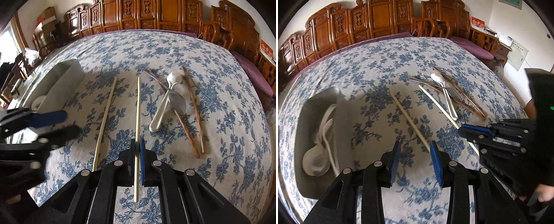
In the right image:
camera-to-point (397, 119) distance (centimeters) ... 19.4
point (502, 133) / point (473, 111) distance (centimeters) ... 10.1
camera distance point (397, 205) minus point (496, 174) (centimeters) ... 4.7
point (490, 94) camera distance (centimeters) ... 25.5
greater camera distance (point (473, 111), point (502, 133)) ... point (473, 111)
